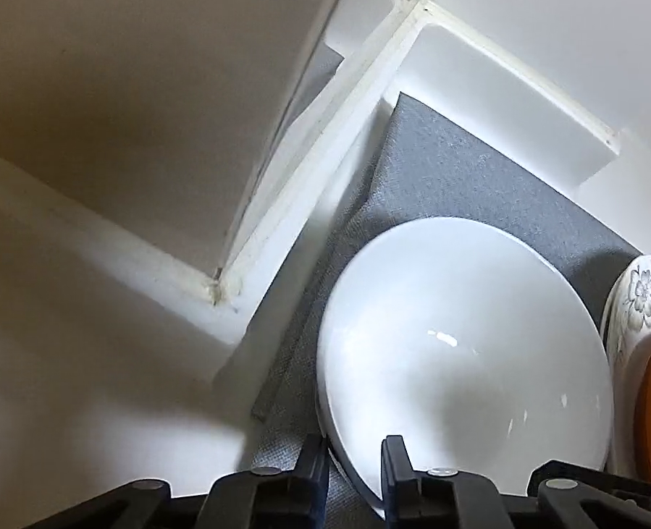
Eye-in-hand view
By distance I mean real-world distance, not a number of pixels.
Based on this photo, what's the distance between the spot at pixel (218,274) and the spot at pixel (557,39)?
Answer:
23.5 centimetres.
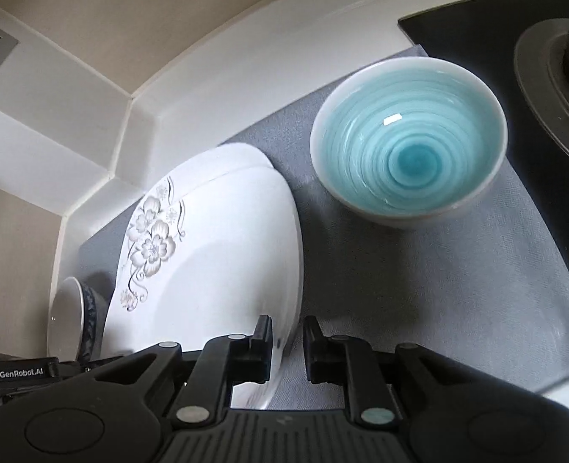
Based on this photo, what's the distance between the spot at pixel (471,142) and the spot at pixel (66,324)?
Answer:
42.0 centimetres.
